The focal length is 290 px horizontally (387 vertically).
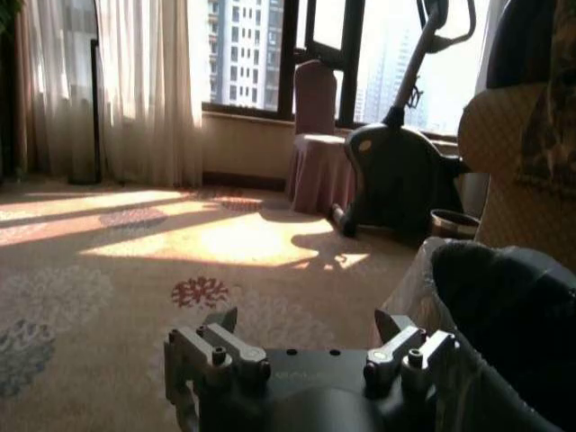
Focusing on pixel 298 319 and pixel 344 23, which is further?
pixel 344 23

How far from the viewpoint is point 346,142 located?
1.935 meters

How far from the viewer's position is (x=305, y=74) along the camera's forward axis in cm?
254.2

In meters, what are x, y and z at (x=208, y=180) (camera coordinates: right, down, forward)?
(-0.758, -0.268, 2.651)

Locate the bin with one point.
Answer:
[504,307]

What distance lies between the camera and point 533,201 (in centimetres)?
91.6

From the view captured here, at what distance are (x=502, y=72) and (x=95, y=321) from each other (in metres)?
1.466

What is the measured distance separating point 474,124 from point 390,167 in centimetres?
98.9

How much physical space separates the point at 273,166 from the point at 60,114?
1723 mm

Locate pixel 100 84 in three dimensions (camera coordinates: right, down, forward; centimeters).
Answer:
(-148.2, -78.7, 224.8)

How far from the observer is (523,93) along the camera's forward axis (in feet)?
2.807

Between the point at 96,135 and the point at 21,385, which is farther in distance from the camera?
the point at 96,135

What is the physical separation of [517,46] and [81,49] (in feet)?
8.997

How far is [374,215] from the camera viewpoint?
6.599 feet

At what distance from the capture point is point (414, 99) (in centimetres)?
204.8

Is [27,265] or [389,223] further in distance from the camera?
[389,223]

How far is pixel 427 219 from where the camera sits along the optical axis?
2.029 m

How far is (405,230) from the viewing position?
6.718ft
